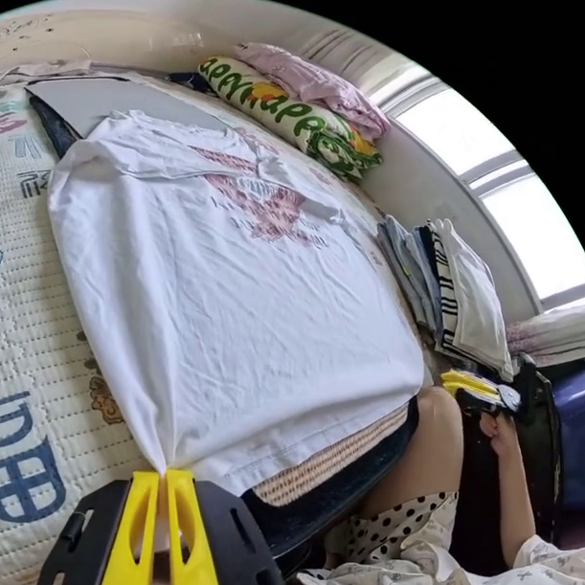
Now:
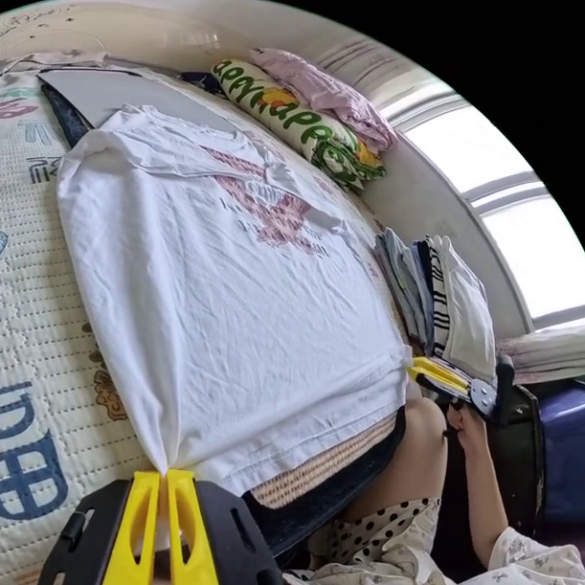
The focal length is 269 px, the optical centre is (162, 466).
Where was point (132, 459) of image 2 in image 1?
[129, 460]
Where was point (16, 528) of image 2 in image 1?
[18, 530]
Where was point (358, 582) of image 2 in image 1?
[376, 580]
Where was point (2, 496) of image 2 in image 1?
[4, 500]
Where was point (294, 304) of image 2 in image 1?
[292, 298]
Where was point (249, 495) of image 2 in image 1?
[250, 493]
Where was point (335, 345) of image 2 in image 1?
[338, 336]
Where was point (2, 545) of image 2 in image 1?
[5, 547]
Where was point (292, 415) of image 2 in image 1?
[294, 410]
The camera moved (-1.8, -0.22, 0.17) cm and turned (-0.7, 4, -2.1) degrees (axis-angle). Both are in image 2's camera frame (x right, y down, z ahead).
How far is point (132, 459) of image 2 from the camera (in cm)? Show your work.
In image 1: (129, 460)
Lens distortion: small
Without the rotation = (129, 460) rotated by (0.7, -4, 2.1) degrees = (110, 455)
Disparity in x = 110 − 132 = -22 px
Pixels from centre = 110 − 162 = -52 px
Depth = (focal length × move right − pixels from centre × move ahead) ÷ disparity = (269 × (-1.8) − (-52) × 0.17) ÷ (-22) = (-484.2 − (-8.84)) ÷ (-22) = -475.36 ÷ (-22) = 21.6 cm
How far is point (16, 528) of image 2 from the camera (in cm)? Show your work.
In image 1: (18, 530)
Lens distortion: too large to triangulate
Depth by eye ≈ 17.1 cm
